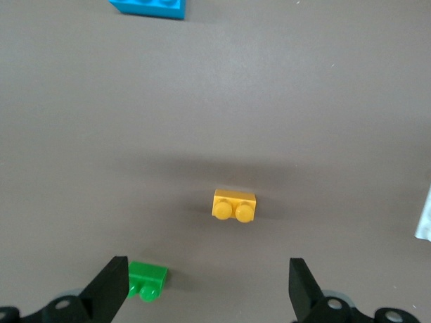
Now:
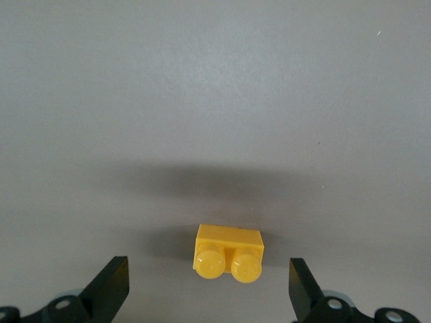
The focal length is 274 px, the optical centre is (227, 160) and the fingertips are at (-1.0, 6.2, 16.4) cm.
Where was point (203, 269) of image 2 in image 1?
[218, 214]
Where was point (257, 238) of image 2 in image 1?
[252, 196]
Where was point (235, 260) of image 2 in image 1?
[238, 209]
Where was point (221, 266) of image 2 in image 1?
[229, 212]
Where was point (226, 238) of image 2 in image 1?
[233, 196]
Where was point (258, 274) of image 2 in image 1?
[252, 217]
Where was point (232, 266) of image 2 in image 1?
[236, 212]
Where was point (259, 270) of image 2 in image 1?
[253, 215]
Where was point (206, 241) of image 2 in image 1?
[220, 197]
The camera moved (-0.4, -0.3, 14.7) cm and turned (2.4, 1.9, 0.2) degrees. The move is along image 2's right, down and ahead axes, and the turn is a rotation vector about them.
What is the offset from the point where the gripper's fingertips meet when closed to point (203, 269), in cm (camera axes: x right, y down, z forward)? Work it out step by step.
Same point in image 1: (218, 214)
Lens distortion: small
Without the rotation = (218, 214) rotated by (-2.4, -1.9, -0.2) degrees = (209, 226)
Shift in y = 226 - 269 = -43 px
Pixels from centre = 226 - 160 = 66 px
Depth = (focal length * move down - pixels from centre * move ahead) / shift = (274 * (-0.3) - 66 * 14.7) / (-43) = (-82.2 - 970.2) / (-43) = -1052.4 / (-43) = 24.5 cm
Right of the camera = (x - centre x) * depth / focal length = (203 - 227) * 24.5 / 274 = -2.1 cm
Down from the camera = (y - centre y) * depth / focal length = (269 - 160) * 24.5 / 274 = 9.7 cm
Offset = (right, down, depth) - fingertips = (-2.1, 9.7, 24.5) - (-1.0, 6.2, 16.4) = (-1.1, 3.5, 8.1) cm
Between the fingers? no
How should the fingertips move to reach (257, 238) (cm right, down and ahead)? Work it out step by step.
Same point in image 1: (252, 196)
Lens distortion: small
Without the rotation = (252, 196) rotated by (-2.4, -1.9, -0.2) degrees = (243, 208)
Shift in y = 208 - 238 = -30 px
Pixels from centre = 208 - 160 = 48 px
Depth = (focal length * move down - pixels from centre * move ahead) / shift = (274 * (-0.3) - 48 * 14.7) / (-30) = (-82.2 - 705.6) / (-30) = -787.8 / (-30) = 26.3 cm
Right of the camera = (x - centre x) * depth / focal length = (257 - 227) * 26.3 / 274 = 2.9 cm
Down from the camera = (y - centre y) * depth / focal length = (238 - 160) * 26.3 / 274 = 7.5 cm
Offset = (right, down, depth) - fingertips = (2.9, 7.5, 26.3) - (-1.0, 6.2, 16.4) = (3.9, 1.3, 9.9) cm
Between the fingers? no
